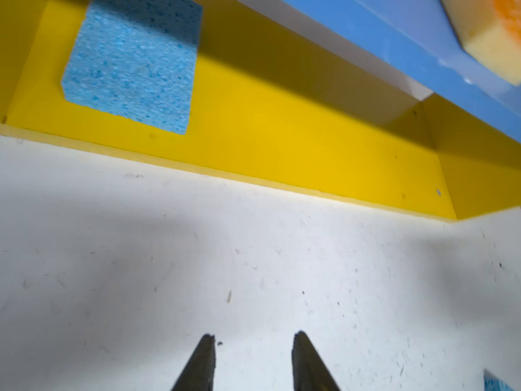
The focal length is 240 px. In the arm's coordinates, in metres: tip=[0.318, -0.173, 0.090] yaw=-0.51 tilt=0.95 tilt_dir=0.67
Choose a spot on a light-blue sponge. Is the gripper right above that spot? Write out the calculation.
Light-blue sponge: at (131, 66)
Going straight down, the gripper lands at: (198, 329)
Offset right in the image ≈ -0.068 m
Offset up in the image ≈ 0.157 m
Image right, in the arm's axes = (cos(yaw), sin(yaw)) = (cos(-0.51), sin(-0.51)) = (0.873, -0.488)
Image up, in the arm's axes = (-sin(yaw), cos(yaw)) = (0.488, 0.873)
Move = offset right × image right + offset up × image up = -0.068 × (0.873, -0.488) + 0.157 × (0.488, 0.873) = (0.017, 0.170) m
New position = tip + move = (0.318, -0.173) + (0.017, 0.170) = (0.335, -0.003) m
Length of the move = √(0.017² + 0.170²) = 0.171 m
Lined up (within 0.02 m)? 0.171 ≥ 0.02, so no
